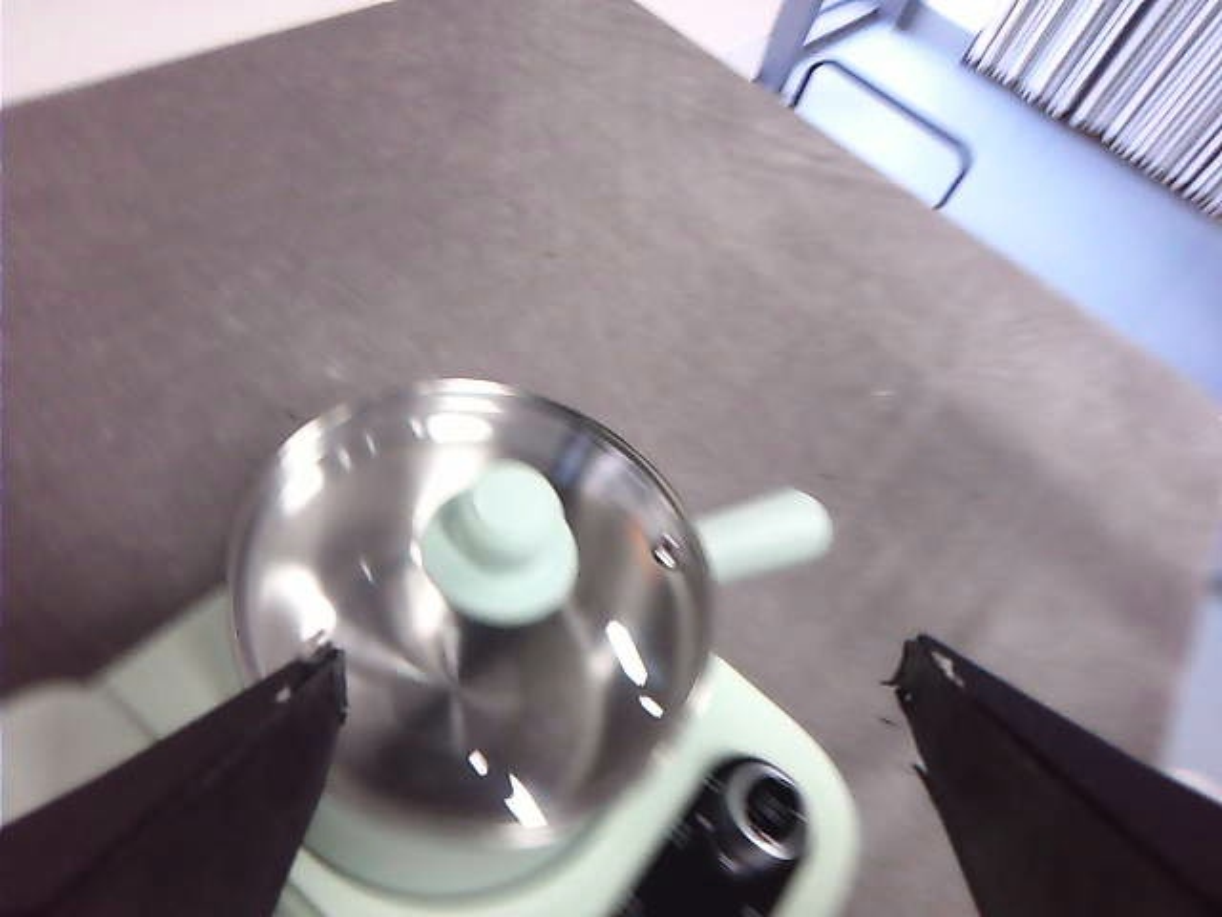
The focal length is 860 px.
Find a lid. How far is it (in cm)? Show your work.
Pixel: (503, 545)
Edges: (248, 499), (676, 714)
Apparent size = √((676 − 248)² + (714 − 499)²) = 479 px
Physical size ≈ 15.3 cm
Distance from the camera = focal length × physical size / apparent size = 860 × 15.3 / 479 = 27.5 cm
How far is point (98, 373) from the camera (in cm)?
45.2
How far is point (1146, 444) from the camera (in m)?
0.679
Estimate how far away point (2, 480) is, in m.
0.404
